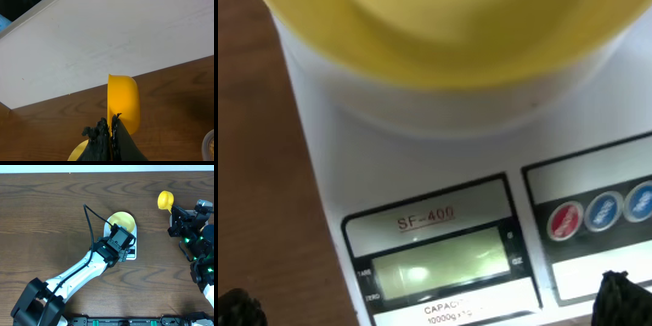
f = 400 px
1. The bowl seen at <458, 20> is how far from the camera? Measure in centimetres.
13.5 centimetres
2. Now find how far the scale seen at <521, 222> is from the bowl seen at <458, 20>. Measure in centimetres.
7.6 centimetres
3. Point <280, 235> is how far from the camera? Measure in centimetres.
18.0 centimetres
4. Guess how far the scale seen at <521, 222> is from the lens. Measure in centimetres.
14.9 centimetres
5. Compute the depth of point <560, 164> in camera coordinates. Measure in centimetres.
14.7 centimetres
6. Need to know if point <544, 124> is further from the camera than point <244, 90>. Yes or no?
no
7. Estimate depth: point <330, 129>. Measure in centimetres.
15.5 centimetres
